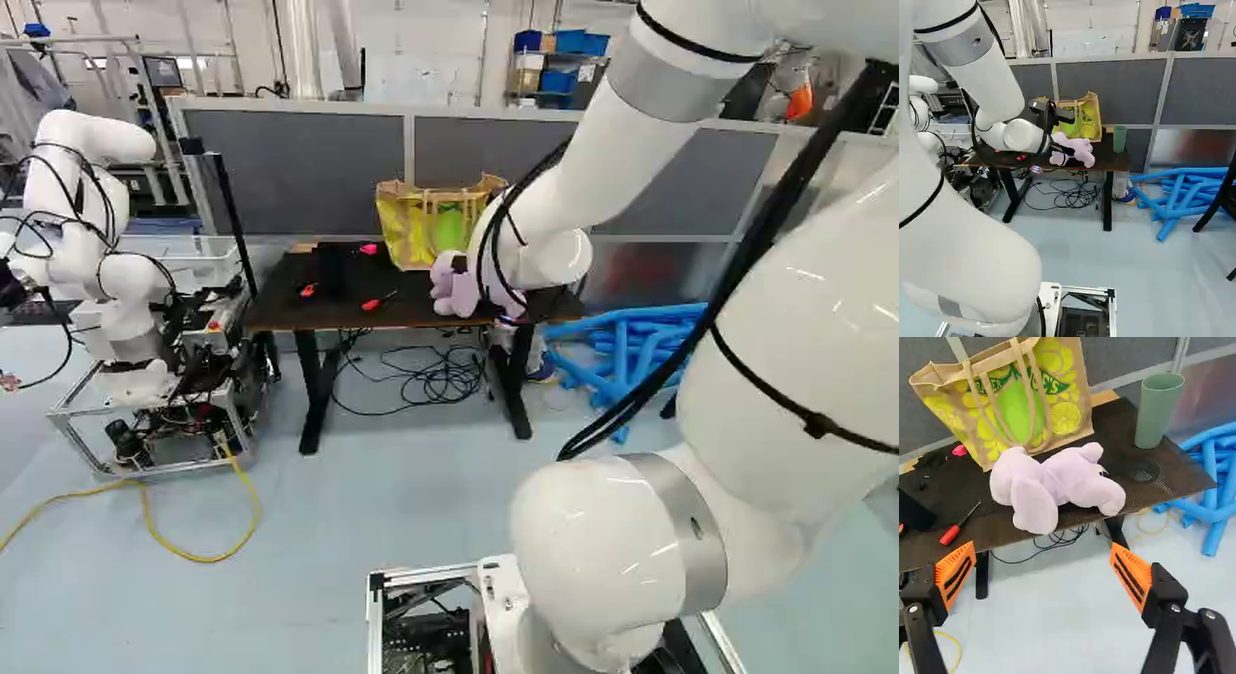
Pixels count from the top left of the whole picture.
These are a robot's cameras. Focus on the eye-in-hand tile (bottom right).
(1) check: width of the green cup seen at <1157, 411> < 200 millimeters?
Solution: Yes
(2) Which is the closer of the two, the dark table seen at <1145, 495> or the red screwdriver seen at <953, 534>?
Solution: The dark table is closest.
